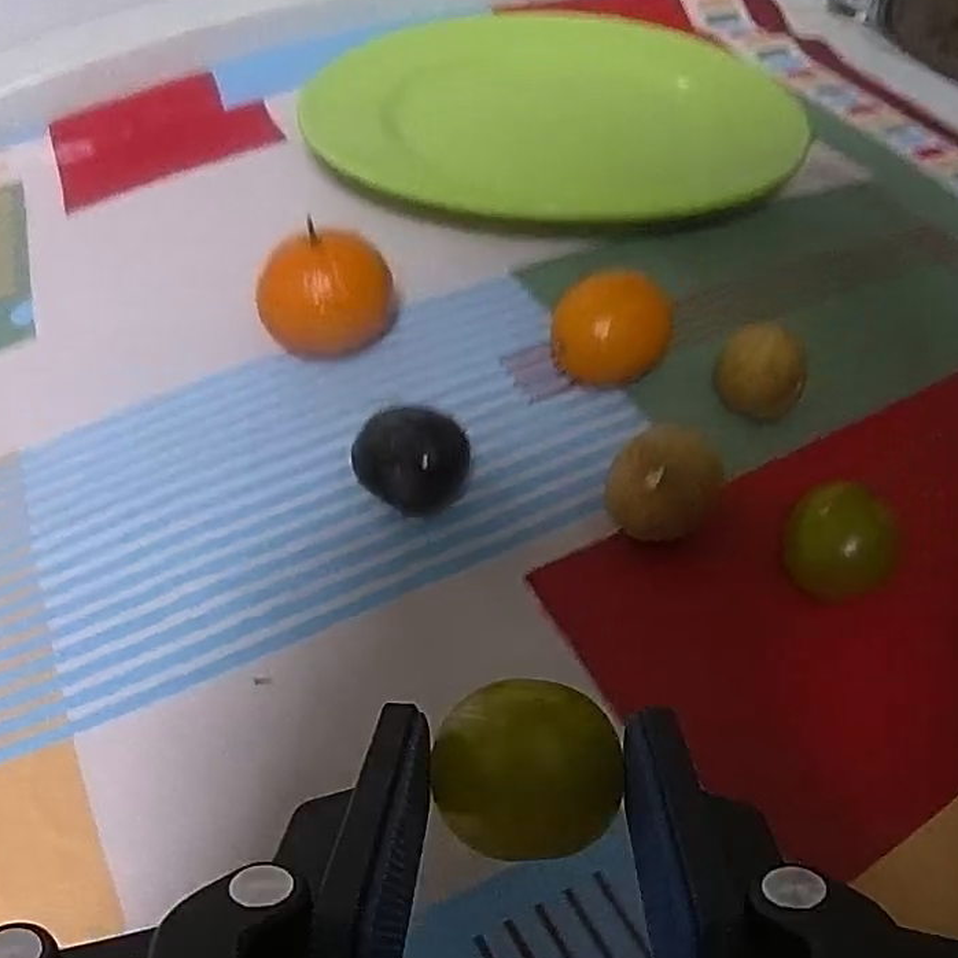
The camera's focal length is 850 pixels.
For a time-of-flight sensor at the lens, would the yellow-green fruit at [526, 766] or the green tomato at [839, 540] return its echo earlier? Answer the yellow-green fruit at [526, 766] or the green tomato at [839, 540].
Answer:
The yellow-green fruit.
Which side of the yellow-green fruit at [526, 766], right or left in the image, would need padding to protect it from a sideways knock against the stemmed tangerine at [327, 293]?
Answer:
Left.
If you number the objects in this photo along a horizontal line so that the green tomato at [839, 540] gets a smaller number than the stemmed tangerine at [327, 293], do you start counting from the right or left?
Answer:
Right.
Which direction, right or left, must x grow across the image so that the dark plum at [409, 460] gets a larger x than the green tomato at [839, 540]?
Answer:
Left.
